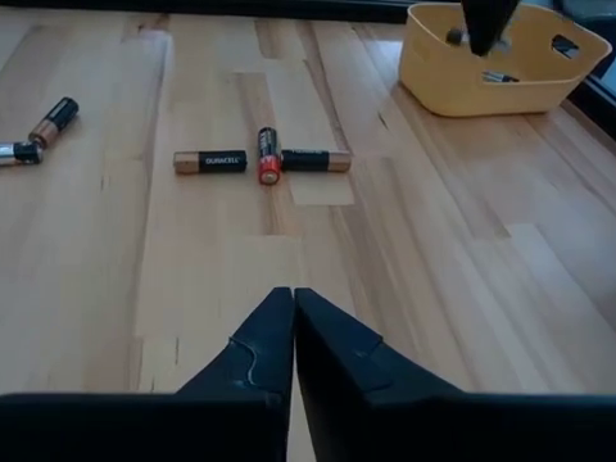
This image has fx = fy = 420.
| pre-approach TCP alignment for the copper-tipped battery near column 44, row 135 | Left by 15.2 cm, up by 1.9 cm. |
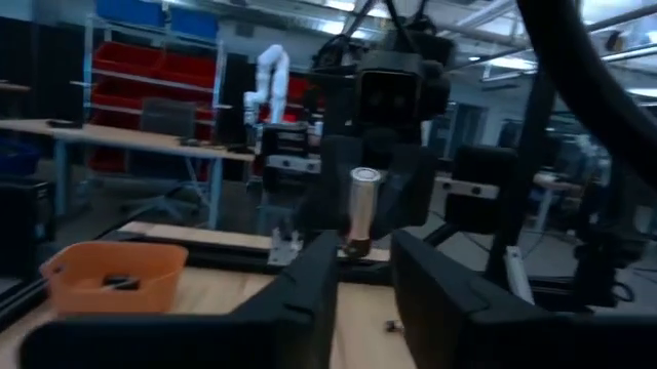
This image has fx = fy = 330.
| pre-approach TCP alignment for the silver battery near column 365, row 177 | Right by 0.7 cm, up by 0.5 cm. |
